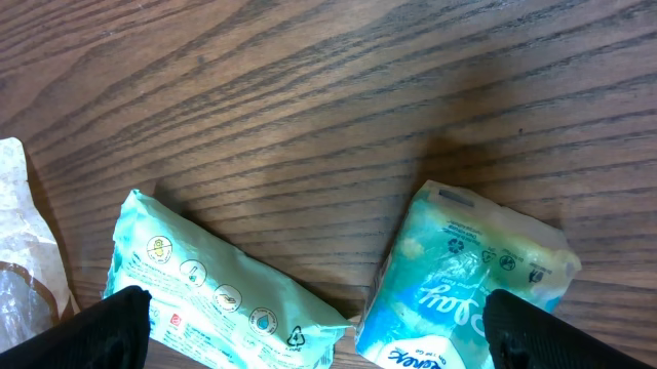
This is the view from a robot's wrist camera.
Question: left or right to line up w/ the Kleenex pack at <473, 249>?
[A] left
[B] right
Answer: B

Question: Could you tell me the side and height adjustment to line the gripper up with the green packet at <236, 316>?
[A] right 3.9 centimeters, down 4.3 centimeters
[B] left 3.9 centimeters, up 4.3 centimeters
[C] left 3.9 centimeters, down 4.3 centimeters
[D] right 3.9 centimeters, up 4.3 centimeters
Answer: C

Question: How far forward is the green packet at <236, 316>, measured from the fingertips along where the gripper points?
[A] 3.7 centimeters
[B] 6.8 centimeters
Answer: A

Question: Compute the distance along the gripper's forward axis from the finger tips to the Kleenex pack at <473, 249>.
Answer: 1.3 centimeters

Question: Relative to the claw's center line in the wrist camera, how far up or down is the Kleenex pack at <473, 249>?
Answer: up 1.0 centimeters

